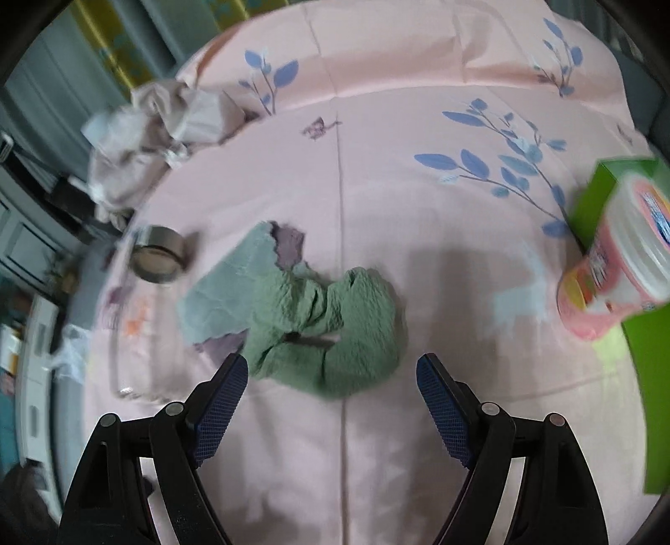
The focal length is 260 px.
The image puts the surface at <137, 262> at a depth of 21.0 cm.
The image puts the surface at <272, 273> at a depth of 15.1 cm.
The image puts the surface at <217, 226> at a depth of 25.8 cm.
